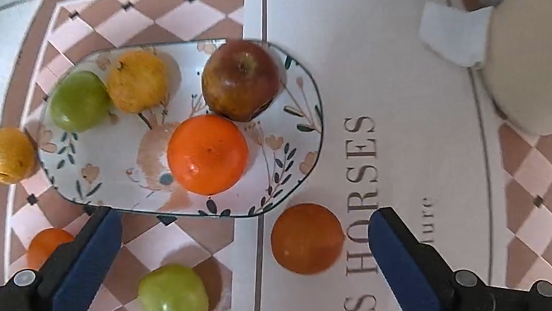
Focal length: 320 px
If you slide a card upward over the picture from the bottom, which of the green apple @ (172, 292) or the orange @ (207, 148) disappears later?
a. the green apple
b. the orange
b. the orange
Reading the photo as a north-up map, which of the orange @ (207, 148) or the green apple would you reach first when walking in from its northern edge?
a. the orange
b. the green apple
a. the orange
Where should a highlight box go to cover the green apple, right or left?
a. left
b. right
a. left
